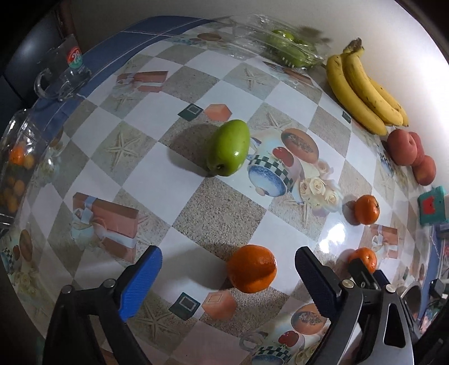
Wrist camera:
Q: How wide does the hand have to open to take the green fruit @ (229, 142)?
A: 3.5 cm
Q: I'd like the distance from the camera to the green fruit @ (229, 142).
A: 13.9 cm
